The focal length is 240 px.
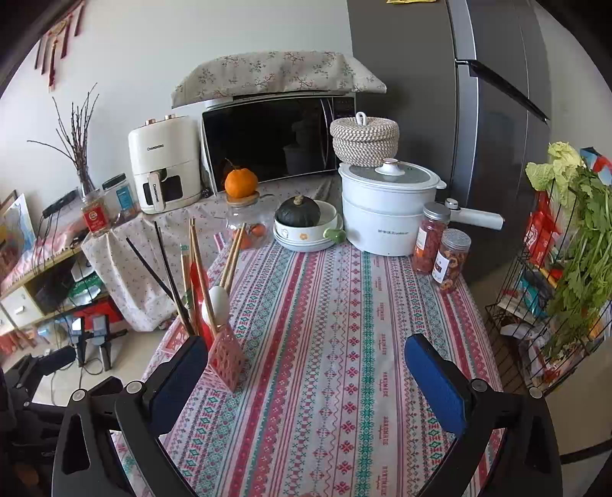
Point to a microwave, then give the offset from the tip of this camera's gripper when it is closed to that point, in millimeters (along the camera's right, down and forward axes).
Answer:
(268, 142), offset (-110, -387, 449)

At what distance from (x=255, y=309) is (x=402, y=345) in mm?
264

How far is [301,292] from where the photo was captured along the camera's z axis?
0.452 meters

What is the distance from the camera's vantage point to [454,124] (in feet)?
1.494

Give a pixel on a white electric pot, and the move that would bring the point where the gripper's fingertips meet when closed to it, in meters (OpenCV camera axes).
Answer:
[386, 214], offset (0.155, -0.144, 0.311)

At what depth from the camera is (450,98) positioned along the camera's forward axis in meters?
0.421

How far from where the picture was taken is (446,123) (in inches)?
18.77

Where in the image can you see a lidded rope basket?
(363,140)

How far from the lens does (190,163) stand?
60.1 centimetres

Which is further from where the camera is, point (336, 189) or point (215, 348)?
point (336, 189)

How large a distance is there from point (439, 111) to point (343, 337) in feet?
2.129

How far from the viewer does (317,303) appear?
42.8 cm

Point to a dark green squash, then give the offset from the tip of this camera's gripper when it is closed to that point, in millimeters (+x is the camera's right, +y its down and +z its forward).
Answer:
(298,210), offset (-21, -166, 387)

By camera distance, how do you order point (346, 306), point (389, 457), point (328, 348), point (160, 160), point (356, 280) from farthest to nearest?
point (160, 160), point (356, 280), point (346, 306), point (328, 348), point (389, 457)

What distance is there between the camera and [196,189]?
2.136 ft

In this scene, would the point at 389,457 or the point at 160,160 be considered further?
the point at 160,160

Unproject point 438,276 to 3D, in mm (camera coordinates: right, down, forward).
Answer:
(251, 15, 404)

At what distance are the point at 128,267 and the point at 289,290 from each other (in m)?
0.588

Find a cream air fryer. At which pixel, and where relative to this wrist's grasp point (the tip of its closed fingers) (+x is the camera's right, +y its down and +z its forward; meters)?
(165, 164), offset (-0.413, -0.337, 0.413)

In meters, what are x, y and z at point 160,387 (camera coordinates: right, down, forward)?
(-0.053, 0.042, 0.064)

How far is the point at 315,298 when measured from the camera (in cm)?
43.8

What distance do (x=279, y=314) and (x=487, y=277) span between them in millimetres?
968
